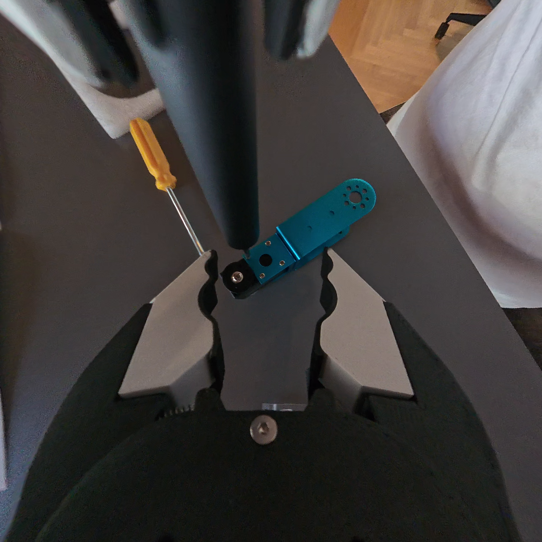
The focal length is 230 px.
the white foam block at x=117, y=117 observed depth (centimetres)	20
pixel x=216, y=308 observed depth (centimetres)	19
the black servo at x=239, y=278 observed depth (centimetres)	14
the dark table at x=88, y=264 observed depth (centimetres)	19
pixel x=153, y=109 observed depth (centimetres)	21
